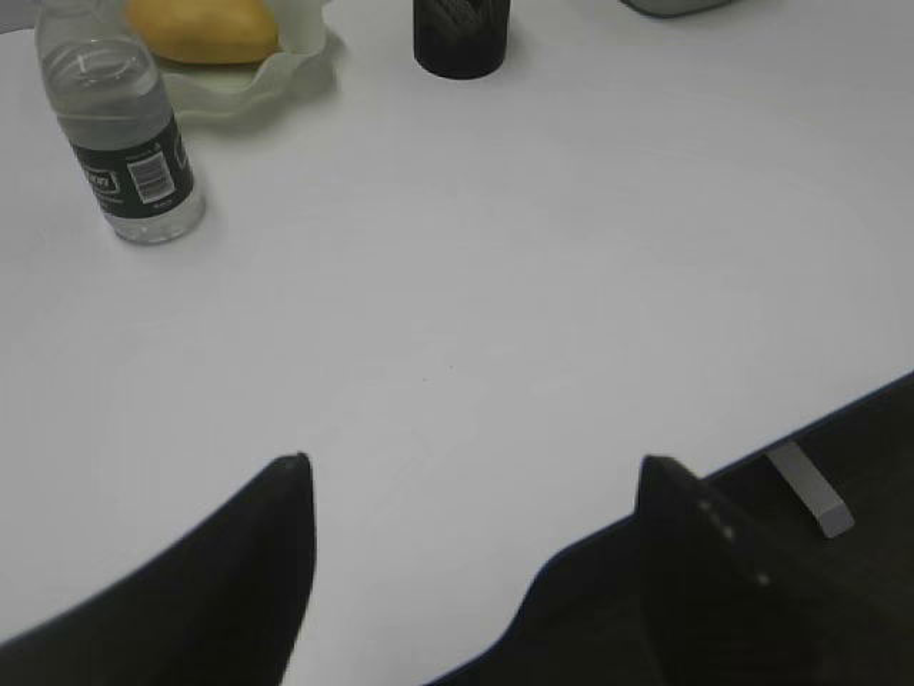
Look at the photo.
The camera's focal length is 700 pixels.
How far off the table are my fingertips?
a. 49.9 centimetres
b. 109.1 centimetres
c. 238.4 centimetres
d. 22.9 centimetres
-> d
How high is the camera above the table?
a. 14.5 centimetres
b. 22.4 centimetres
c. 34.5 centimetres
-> c
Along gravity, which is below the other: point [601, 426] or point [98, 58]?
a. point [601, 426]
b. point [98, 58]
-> a
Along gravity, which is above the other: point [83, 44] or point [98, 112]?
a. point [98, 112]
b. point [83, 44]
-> b
